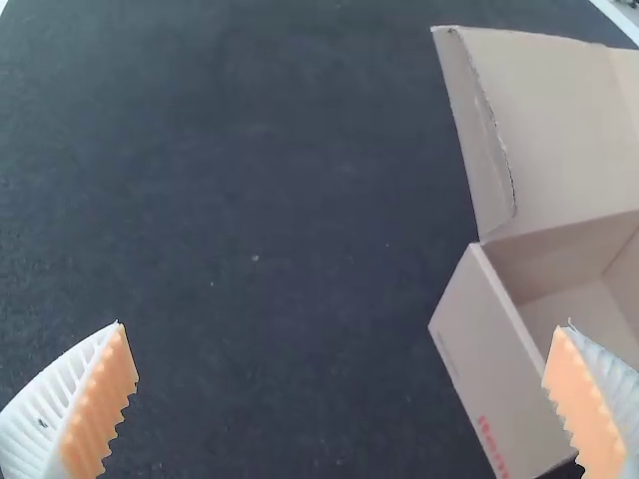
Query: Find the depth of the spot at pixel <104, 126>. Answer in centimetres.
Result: 42.7 centimetres
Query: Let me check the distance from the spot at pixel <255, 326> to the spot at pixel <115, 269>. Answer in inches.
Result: 4.1 inches
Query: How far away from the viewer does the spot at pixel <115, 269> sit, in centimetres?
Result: 34.3 centimetres
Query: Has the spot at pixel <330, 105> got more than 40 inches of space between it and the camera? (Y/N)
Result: N
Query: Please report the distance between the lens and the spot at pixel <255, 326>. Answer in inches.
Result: 13.2 inches
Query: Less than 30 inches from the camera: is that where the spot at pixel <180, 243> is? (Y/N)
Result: Y
